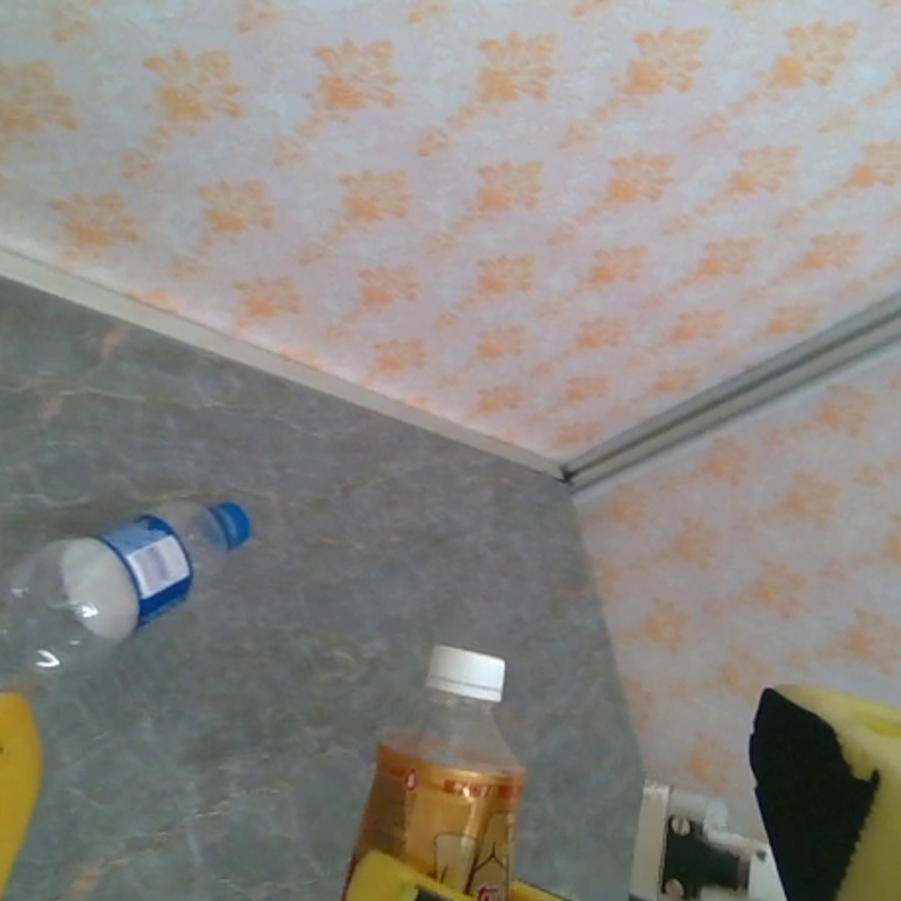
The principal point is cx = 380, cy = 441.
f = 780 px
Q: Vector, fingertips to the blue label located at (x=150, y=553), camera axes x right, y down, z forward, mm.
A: (-122, 24, 315)
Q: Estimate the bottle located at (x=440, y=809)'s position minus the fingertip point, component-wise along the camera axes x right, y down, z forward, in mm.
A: (20, 95, 179)
